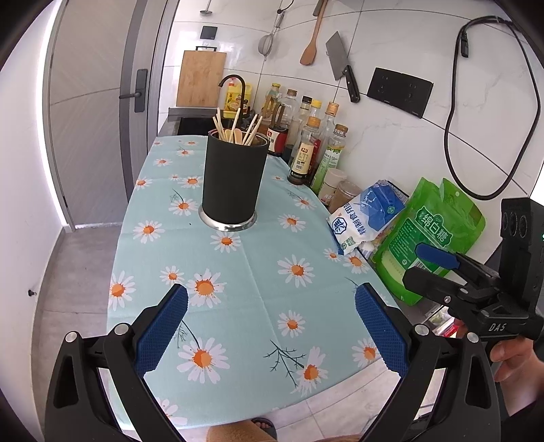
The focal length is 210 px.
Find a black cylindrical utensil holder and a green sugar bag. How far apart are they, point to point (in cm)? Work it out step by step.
Black cylindrical utensil holder: pixel (233, 180), depth ≈ 33.1 cm
Green sugar bag: pixel (428, 238), depth ≈ 30.1 cm
Offset across the image ≈ 35.6 cm
Depth offset = 33.1 - 30.1 = 3.0 cm
Straight-line distance = √(offset across the image² + depth offset²) = √(35.6² + 3.0²) = 35.7 cm
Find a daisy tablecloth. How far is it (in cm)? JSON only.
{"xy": [258, 272], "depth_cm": 33.1}
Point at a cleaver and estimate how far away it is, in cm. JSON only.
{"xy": [343, 66], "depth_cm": 45.2}
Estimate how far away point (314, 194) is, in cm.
56.2
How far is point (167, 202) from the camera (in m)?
0.41
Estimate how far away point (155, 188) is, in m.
0.43
